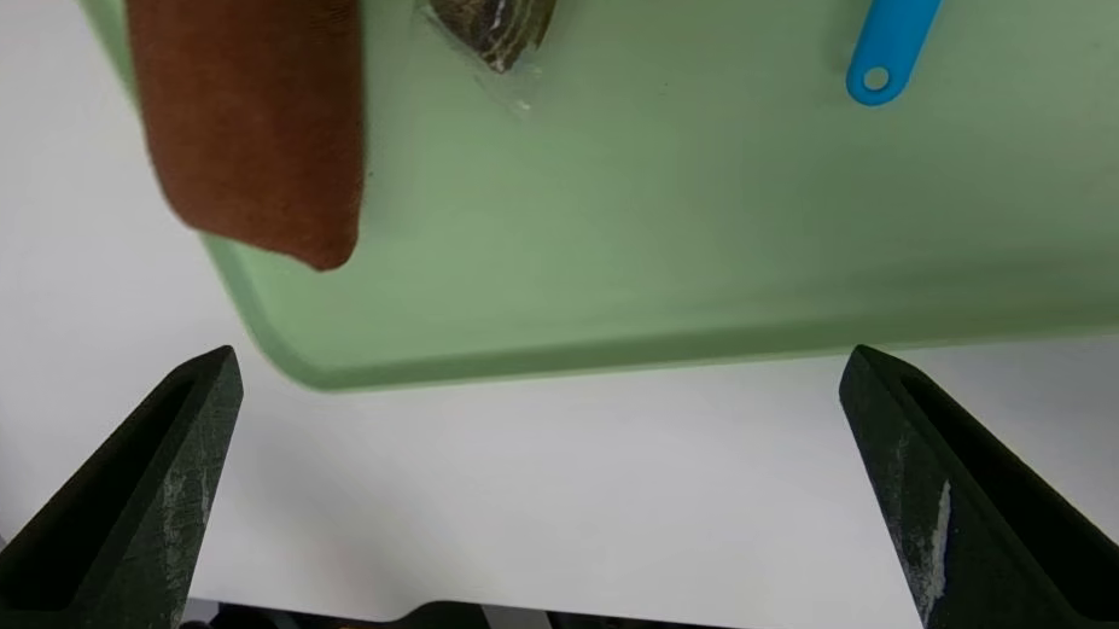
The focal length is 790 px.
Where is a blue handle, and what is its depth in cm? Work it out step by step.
Location: (885, 40)
Edges: (866, 18), (924, 42)
Apparent size = √((924 − 866)² + (42 − 18)²) = 63 px
Real size ≈ 1.5 cm
Depth = focal length × real size ÷ apparent size = 790 × 1.5 ÷ 63 = 18.8 cm
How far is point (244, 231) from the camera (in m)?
0.266
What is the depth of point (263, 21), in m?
0.219
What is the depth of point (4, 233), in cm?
42.5
